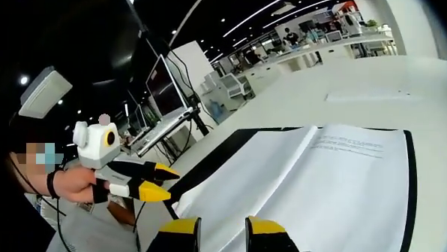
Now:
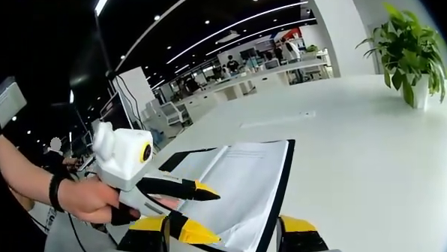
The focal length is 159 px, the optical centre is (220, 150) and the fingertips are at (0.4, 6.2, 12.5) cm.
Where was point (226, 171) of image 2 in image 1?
[329, 171]
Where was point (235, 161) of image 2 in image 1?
[341, 157]
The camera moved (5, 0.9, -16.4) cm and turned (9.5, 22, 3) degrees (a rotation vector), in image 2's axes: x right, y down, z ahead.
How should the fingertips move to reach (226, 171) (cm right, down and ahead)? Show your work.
Match in image 1: (329, 171)
Lens distortion: too large to triangulate
Depth ~ 36.7 cm
Right of the camera ~ 1.4 cm
Down from the camera ~ 5.0 cm
Offset = (right, down, depth) - fingertips = (1.4, 5.0, 36.7) - (0.4, 6.2, 12.5) = (1.0, -1.2, 24.2) cm
Would closing now pinch that exact spot? no
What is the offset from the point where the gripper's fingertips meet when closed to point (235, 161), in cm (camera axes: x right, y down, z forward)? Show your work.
Match in image 1: (341, 157)
Lens distortion: too large to triangulate
Depth ~ 39.0 cm
Right of the camera ~ 3.9 cm
Down from the camera ~ 2.7 cm
Offset = (right, down, depth) - fingertips = (3.9, 2.7, 39.0) - (0.4, 6.2, 12.5) = (3.5, -3.5, 26.5) cm
Would closing now pinch that exact spot? no
